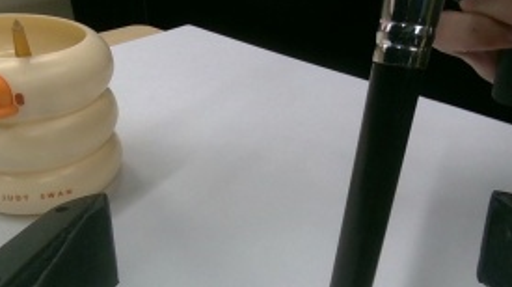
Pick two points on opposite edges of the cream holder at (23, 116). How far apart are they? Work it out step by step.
Actual size: about 12.9 cm
Edges: (5, 13), (22, 214)
Apparent size = sqrt((22 - 5)^2 + (214 - 13)^2) = 202 px
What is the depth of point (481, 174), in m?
0.354
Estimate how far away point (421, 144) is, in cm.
38.6
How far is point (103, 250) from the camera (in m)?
0.087
